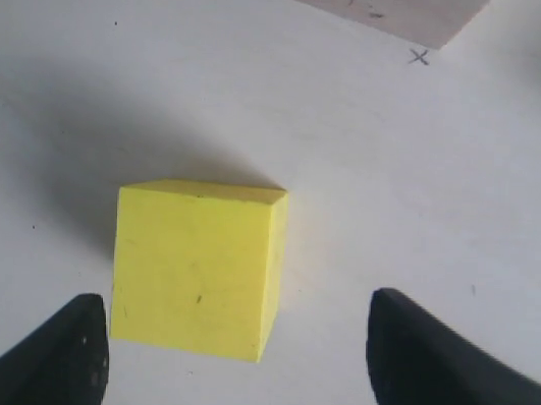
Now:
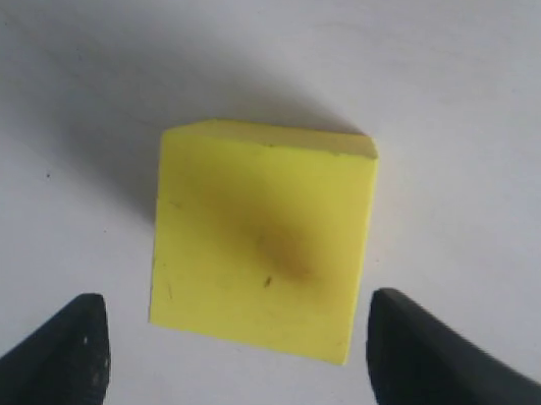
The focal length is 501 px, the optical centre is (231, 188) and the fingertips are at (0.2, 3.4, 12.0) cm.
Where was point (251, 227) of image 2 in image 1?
[186, 257]
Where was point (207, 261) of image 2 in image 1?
[153, 284]
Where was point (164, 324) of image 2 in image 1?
[121, 336]
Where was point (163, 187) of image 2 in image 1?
[120, 228]
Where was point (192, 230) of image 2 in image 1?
[141, 261]
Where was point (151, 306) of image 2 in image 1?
[111, 323]
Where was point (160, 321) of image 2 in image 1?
[118, 334]
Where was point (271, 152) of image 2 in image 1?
[200, 201]
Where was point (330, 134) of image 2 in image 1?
[254, 189]
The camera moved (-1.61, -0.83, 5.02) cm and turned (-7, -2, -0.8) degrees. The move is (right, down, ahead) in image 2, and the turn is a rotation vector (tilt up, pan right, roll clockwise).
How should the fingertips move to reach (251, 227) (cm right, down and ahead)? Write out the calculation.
Same point in image 1: (186, 257)
Lens distortion: small
Corrected for the turn = (186, 257) rotated by (7, 2, 0.8) degrees = (203, 195)
Disparity in x = 203 − 251 = -48 px
Pixels from centre = 203 − 231 = -28 px
Depth = (focal length × move right − pixels from centre × move ahead) ÷ disparity = (501 × (-1.61) − (-28) × 5.02) ÷ (-48) = (-806.61 − (-140.56)) ÷ (-48) = -666.05 ÷ (-48) = 13.9 cm
Right of the camera = (x − centre x) × depth ÷ focal length = (251 − 231) × 13.9 ÷ 501 = 0.6 cm
Down from the camera = (y − centre y) × depth ÷ focal length = (227 − 188) × 13.9 ÷ 501 = 1.1 cm
From the fingertips = (right, down, depth) − fingertips = (0.6, 1.1, 13.9) − (0.2, 3.4, 12.0) = (0.4, -2.3, 1.9) cm
Between the fingers? no
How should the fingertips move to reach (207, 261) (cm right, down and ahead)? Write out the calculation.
Same point in image 1: (153, 284)
Lens distortion: small
Corrected for the turn = (153, 284) rotated by (7, 2, 0.8) degrees = (171, 220)
Disparity in y = 220 − 261 = -41 px
Pixels from centre = 220 − 188 = 32 px
Depth = (focal length × move down − pixels from centre × move ahead) ÷ disparity = (501 × (-0.83) − 32 × 5.02) ÷ (-41) = (-415.83 − 160.64) ÷ (-41) = -576.47 ÷ (-41) = 14.1 cm
Right of the camera = (x − centre x) × depth ÷ focal length = (207 − 231) × 14.1 ÷ 501 = -0.7 cm
Down from the camera = (y − centre y) × depth ÷ focal length = (261 − 188) × 14.1 ÷ 501 = 2.1 cm
From the fingertips = (right, down, depth) − fingertips = (-0.7, 2.1, 14.1) − (0.2, 3.4, 12.0) = (-0.9, -1.3, 2.1) cm
Between the fingers? no
